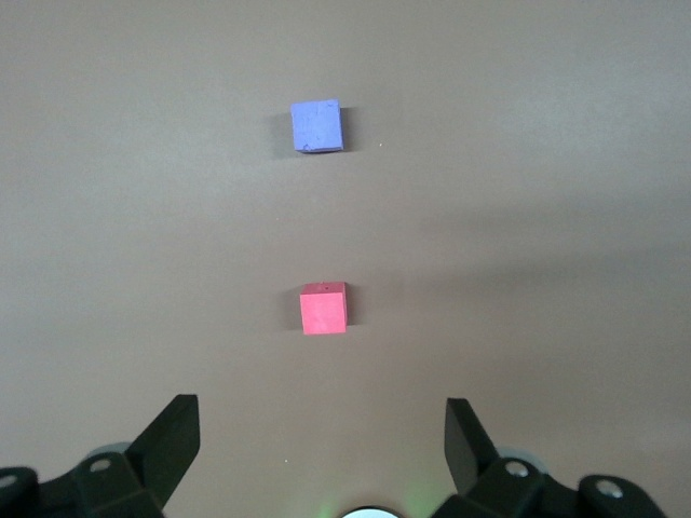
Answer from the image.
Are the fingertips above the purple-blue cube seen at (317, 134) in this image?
No.
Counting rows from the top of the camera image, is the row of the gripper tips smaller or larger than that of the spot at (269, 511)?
The row number is smaller for the gripper tips.
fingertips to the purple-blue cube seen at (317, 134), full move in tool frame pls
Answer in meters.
It's 0.030 m to the left, 0.195 m up and 0.393 m forward in the gripper's frame.
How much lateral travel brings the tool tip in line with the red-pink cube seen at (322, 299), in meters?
It comes to 0.027 m to the left.
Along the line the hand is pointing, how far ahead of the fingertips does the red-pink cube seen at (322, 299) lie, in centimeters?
I'd say 41.5 cm.
